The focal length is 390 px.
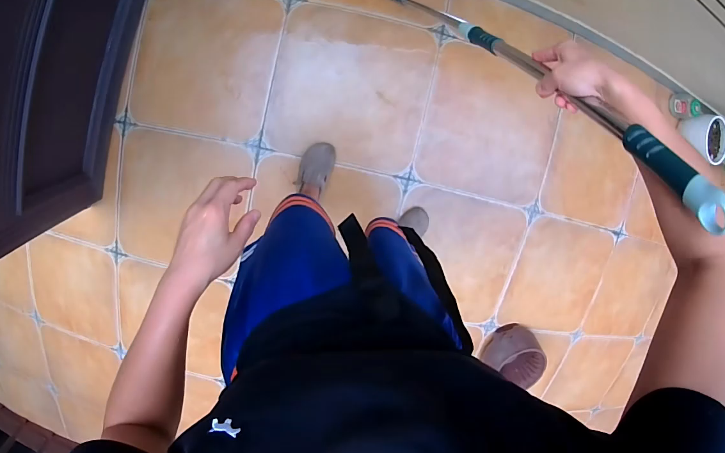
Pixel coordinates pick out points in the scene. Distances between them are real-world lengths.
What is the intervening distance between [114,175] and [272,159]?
1.953 feet

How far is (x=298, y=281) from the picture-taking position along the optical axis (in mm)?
477

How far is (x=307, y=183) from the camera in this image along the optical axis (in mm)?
1185

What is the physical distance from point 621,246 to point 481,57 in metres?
1.01

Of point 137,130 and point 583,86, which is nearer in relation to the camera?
point 583,86

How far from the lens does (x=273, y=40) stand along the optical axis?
3.662 feet

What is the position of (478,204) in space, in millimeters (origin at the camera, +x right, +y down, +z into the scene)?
(406, -74, 1326)

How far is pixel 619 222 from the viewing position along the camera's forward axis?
4.608ft

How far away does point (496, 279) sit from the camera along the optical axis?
1441 millimetres

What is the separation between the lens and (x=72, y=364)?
140.7 centimetres

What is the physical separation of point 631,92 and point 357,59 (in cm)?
97.6

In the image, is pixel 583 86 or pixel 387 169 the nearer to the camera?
pixel 583 86

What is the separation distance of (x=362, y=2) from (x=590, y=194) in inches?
43.01

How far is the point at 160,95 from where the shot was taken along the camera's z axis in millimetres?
1134

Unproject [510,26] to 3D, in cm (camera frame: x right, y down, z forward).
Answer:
(50.7, -65.1, 111.4)

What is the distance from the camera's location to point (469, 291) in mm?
1410

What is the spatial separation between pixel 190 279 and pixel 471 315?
1297mm

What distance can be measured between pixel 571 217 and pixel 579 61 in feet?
3.86

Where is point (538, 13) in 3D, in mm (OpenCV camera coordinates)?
(607, -696, 1075)

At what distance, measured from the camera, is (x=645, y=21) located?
805 millimetres
